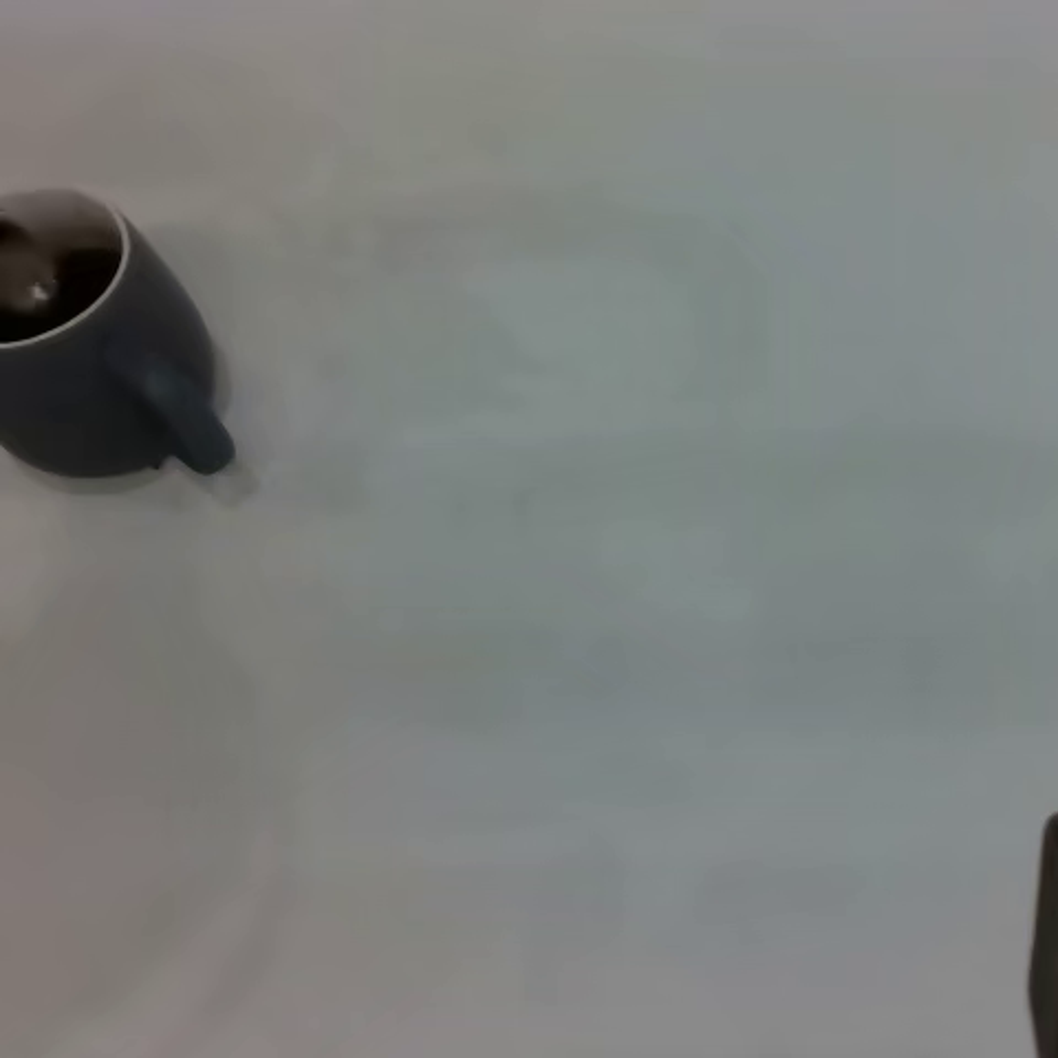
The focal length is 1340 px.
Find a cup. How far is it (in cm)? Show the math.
Location: (100, 355)
Edges: (117, 212), (117, 474)
Size in the image = 474 - 212 = 262 px
Physical size ~ 10.5 cm
Distance = focal length * physical size / size in the image = 1340 * 10.5 / 262 = 53.7 cm
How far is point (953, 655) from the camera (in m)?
0.523
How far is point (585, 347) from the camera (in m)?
0.594
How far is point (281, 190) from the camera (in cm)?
63.6
